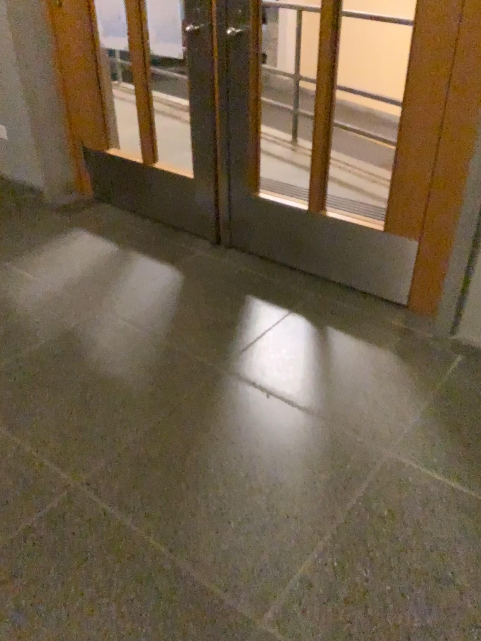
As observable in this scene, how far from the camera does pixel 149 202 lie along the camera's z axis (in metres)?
3.20

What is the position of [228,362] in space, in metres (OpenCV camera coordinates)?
(-0.04, 0.16, 2.19)

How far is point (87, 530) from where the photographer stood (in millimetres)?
1581

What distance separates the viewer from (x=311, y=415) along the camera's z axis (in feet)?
6.38

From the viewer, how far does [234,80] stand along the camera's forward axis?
2.50m

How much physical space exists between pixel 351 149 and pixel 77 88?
70.2 inches

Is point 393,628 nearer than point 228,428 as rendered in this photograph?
Yes

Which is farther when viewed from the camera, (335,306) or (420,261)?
(335,306)

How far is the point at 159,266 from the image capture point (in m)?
2.82

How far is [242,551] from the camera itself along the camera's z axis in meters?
1.52

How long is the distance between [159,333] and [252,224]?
0.81 m

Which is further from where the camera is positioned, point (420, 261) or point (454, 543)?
point (420, 261)

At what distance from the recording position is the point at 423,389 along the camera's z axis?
2050 millimetres

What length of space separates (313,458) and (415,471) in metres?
0.31

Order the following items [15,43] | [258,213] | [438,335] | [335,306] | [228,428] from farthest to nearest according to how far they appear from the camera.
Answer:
1. [15,43]
2. [258,213]
3. [335,306]
4. [438,335]
5. [228,428]

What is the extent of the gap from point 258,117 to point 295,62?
1.77 metres

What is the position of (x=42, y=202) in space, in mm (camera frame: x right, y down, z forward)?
(-1205, -716, 3475)

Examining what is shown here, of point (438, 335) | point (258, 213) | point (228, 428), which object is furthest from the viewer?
point (258, 213)

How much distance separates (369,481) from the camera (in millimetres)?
1705

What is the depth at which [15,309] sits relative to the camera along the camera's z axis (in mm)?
2522

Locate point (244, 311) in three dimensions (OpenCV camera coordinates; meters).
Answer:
(0.02, -0.04, 2.47)

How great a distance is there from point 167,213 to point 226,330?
1.07 m

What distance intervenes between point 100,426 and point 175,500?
0.42 metres
